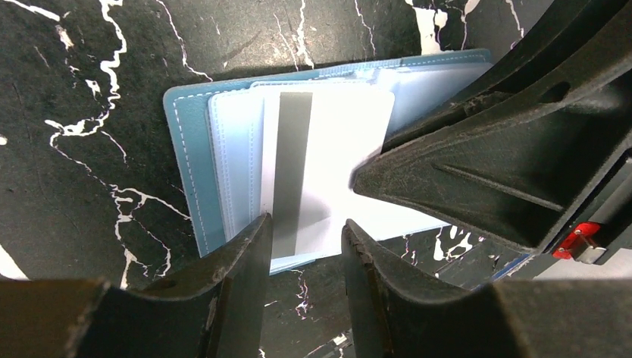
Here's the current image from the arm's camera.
<question>Given the white card at [335, 150] and the card holder at [183, 150], return the one closer to the camera.</question>
<answer>card holder</answer>
<question>From the card holder at [183, 150], how far is the white card at [335, 150]? I need it in inches.</question>
<answer>2.4</answer>
<question>How far from the camera would you say the point at [244, 133] is? I need it in inches.</question>
<answer>4.8</answer>
